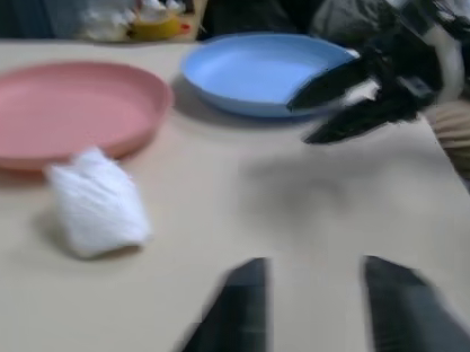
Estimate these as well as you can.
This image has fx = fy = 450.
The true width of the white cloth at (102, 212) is 0.048 m.
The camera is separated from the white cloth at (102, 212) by 0.266 m.
